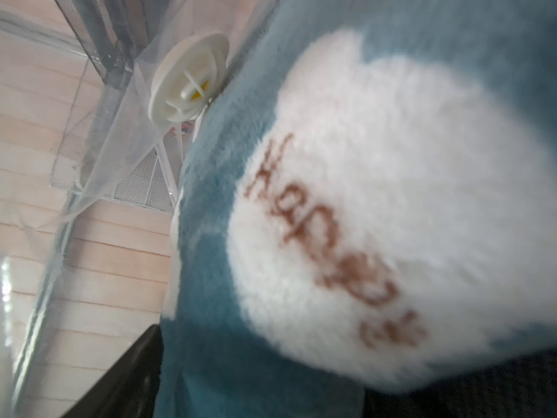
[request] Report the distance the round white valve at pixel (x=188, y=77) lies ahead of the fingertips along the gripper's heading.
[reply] 0.083 m.
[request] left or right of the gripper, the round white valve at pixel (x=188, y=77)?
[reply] Left.
